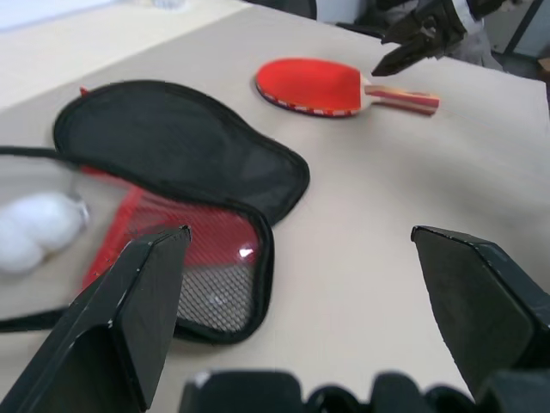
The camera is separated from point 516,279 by 0.07 m.
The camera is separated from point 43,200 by 0.24 m.
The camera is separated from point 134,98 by 0.39 m.
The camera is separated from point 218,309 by 0.23 m.
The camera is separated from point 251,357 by 0.22 m.
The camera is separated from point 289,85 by 0.48 m.
